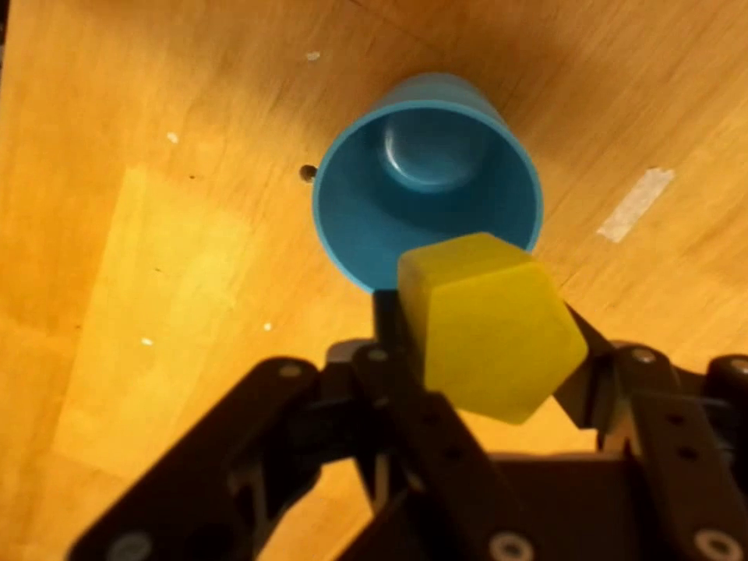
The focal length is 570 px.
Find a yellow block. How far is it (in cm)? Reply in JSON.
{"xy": [495, 331], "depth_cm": 13.0}
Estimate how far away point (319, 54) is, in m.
0.261
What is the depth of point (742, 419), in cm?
11.2
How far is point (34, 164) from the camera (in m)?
0.312
